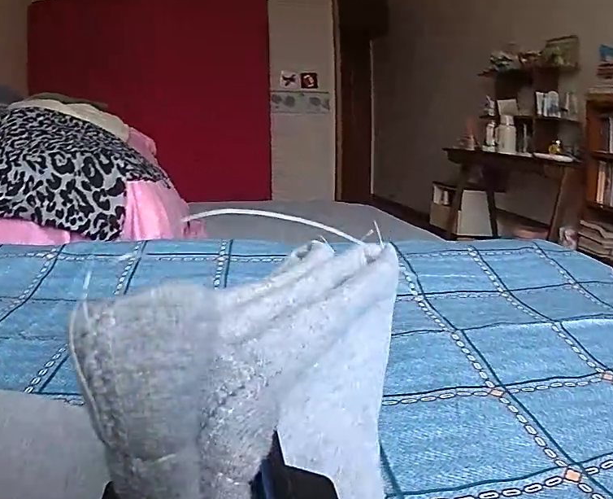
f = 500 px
Is the surface at (580, 144) in excess of 7 metres from the lens?
no
I want to know how far the surface at (205, 50) is from the surface at (260, 59). (in metres) Digits only.
0.41
For this image, is the surface at (260, 59) less than 6 metres away from the camera?
yes
